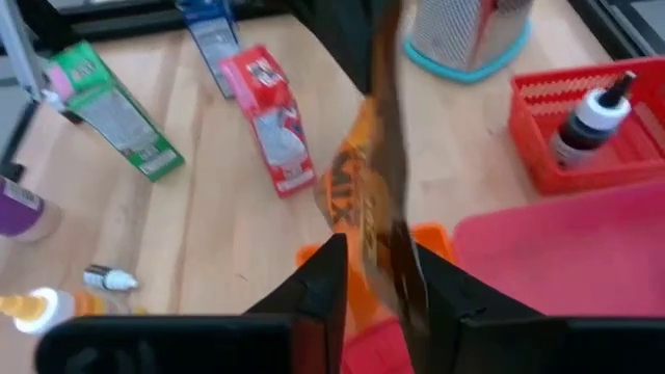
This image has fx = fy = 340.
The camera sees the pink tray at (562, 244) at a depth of 0.29 meters.
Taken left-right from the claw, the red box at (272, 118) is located 0.06 meters left.
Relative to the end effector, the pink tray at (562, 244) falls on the right.
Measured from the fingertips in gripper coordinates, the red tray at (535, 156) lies 0.17 meters right, 0.02 meters down and 0.19 meters forward.
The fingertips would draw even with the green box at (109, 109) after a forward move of 0.19 meters.
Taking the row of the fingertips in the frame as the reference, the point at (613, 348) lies below it.
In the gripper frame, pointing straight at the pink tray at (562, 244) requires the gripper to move down.
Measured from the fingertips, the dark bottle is 0.23 meters away.
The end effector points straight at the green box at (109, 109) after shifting 0.20 meters left and 0.02 meters up.
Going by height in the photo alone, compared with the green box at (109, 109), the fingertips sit lower.
